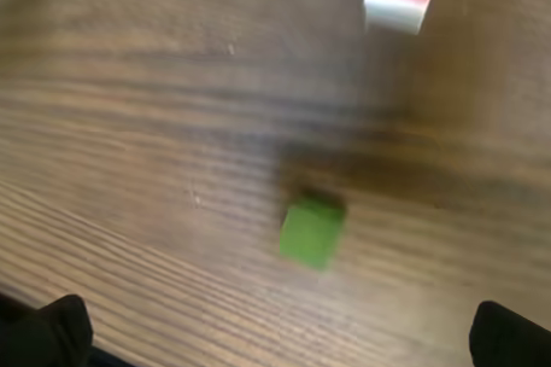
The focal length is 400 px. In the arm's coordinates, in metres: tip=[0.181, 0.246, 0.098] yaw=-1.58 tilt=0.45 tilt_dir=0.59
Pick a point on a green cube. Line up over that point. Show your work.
Green cube: pixel (314, 232)
Where the gripper would land: (332, 237)
Gap right in the picture ≈ -0.009 m
Gap up in the picture ≈ 0.002 m
Picture right, in the arm's axes = (cos(yaw), sin(yaw)) = (cos(-1.58), sin(-1.58)) = (-0.009, -1.000)
Picture up, in the arm's axes = (-sin(yaw), cos(yaw)) = (1.000, -0.009)
Move = gap right * picture right + gap up * picture up = -0.009 * (-0.009, -1.000) + 0.002 * (1.000, -0.009) = (0.002, 0.009) m
Target = tip + move = (0.181, 0.246) + (0.002, 0.009) = (0.183, 0.255) m
Length of the move = sqrt(0.002^2 + 0.009^2) = 0.009 m
Lined up before the move (within 0.02 m)? 0.009 < 0.02, so yes
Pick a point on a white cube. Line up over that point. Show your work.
White cube: pixel (393, 16)
Where the gripper would land: (332, 237)
Gap right in the picture ≈ 0.023 m
Gap up in the picture ≈ 0.106 m
Picture right, in the arm's axes = (cos(yaw), sin(yaw)) = (cos(-1.58), sin(-1.58)) = (-0.009, -1.000)
Picture up, in the arm's axes = (-sin(yaw), cos(yaw)) = (1.000, -0.009)
Move = gap right * picture right + gap up * picture up = 0.023 * (-0.009, -1.000) + 0.106 * (1.000, -0.009) = (0.106, -0.024) m
Target = tip + move = (0.181, 0.246) + (0.106, -0.024) = (0.287, 0.222) m
Length of the move = sqrt(0.106^2 + (-0.024)^2) = 0.109 m
Lined up before the move (within 0.02 m)? 0.109 >= 0.02, so no
